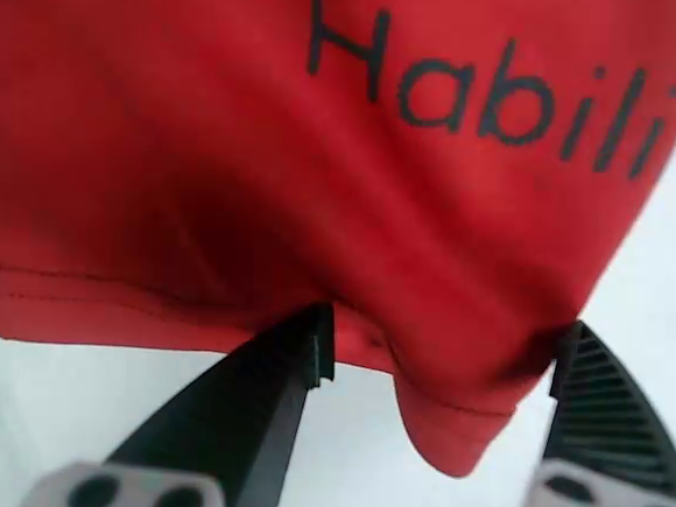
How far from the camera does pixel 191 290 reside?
0.442 ft

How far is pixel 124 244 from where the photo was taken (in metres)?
0.128

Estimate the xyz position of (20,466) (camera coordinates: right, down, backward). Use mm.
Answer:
(-118, 79, -199)

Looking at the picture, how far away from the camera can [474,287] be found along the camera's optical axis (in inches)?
4.65

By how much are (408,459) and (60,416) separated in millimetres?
118

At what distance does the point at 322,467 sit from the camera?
18.4 cm

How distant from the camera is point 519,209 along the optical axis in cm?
10.8

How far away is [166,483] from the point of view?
0.248 ft

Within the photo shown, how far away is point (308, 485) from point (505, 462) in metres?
0.068

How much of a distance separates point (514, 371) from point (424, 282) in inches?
1.24

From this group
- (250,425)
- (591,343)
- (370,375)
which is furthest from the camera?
(370,375)

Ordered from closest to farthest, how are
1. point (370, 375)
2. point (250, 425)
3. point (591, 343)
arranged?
point (250, 425)
point (591, 343)
point (370, 375)

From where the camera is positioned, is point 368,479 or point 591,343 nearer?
point 591,343

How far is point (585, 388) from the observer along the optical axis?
0.323ft

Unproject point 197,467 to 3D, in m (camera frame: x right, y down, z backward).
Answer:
(-0.021, 0.033, -0.082)

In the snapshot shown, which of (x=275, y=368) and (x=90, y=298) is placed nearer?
(x=275, y=368)

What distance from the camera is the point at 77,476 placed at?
0.076 meters

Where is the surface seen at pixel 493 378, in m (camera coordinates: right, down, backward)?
(0.036, 0.029, -0.125)

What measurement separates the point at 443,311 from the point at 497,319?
0.50 inches

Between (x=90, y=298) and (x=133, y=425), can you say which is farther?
(x=133, y=425)

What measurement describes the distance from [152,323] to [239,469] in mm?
68

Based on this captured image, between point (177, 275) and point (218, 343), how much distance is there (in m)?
0.022

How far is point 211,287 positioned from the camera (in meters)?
0.134
